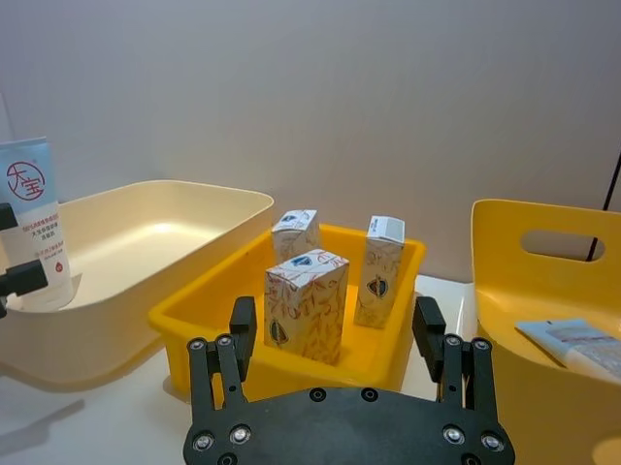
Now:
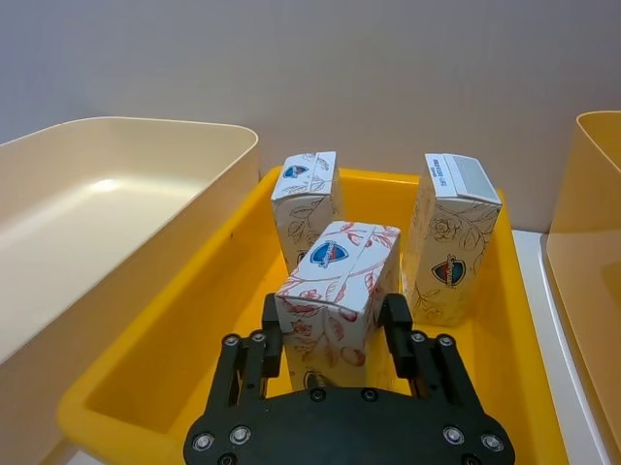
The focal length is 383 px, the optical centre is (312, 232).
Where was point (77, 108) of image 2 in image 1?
[151, 172]
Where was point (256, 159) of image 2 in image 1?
[270, 215]
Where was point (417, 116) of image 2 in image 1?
[381, 195]
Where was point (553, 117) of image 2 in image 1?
[469, 201]
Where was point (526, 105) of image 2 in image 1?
[451, 192]
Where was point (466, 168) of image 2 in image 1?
[391, 224]
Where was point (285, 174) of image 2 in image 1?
[283, 219]
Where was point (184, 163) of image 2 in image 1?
[220, 216]
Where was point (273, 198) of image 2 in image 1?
[272, 230]
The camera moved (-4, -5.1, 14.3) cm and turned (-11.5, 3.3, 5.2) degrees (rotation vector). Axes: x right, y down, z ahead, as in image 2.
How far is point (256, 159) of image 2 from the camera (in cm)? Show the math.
Match in image 1: (270, 215)
Lens distortion: small
With the camera's turn undone = (270, 215) rotated by (11.5, -3.3, -5.2) degrees = (241, 141)
Parallax in y = 141 - 159 = -18 px
Pixels from centre = 141 - 232 = -91 px
Depth = (focal length * move down - pixels from centre * move ahead) / parallax = (383 * (-5.1) - (-91) * 14.3) / (-18) = (-1953.3 - (-1301.3)) / (-18) = -652 / (-18) = 36.2 cm
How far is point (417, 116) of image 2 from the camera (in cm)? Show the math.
Match in image 1: (381, 195)
Lens distortion: small
With the camera's turn undone = (381, 195) rotated by (11.5, -3.3, -5.2) degrees = (353, 110)
Parallax in x = 353 - 417 = -64 px
Pixels from centre = 353 - 312 = 41 px
Depth = (focal length * move right - pixels from centre * move ahead) / parallax = (383 * (-4) - 41 * 14.3) / (-64) = (-1532 - 586.3) / (-64) = -2118.3 / (-64) = 33.1 cm
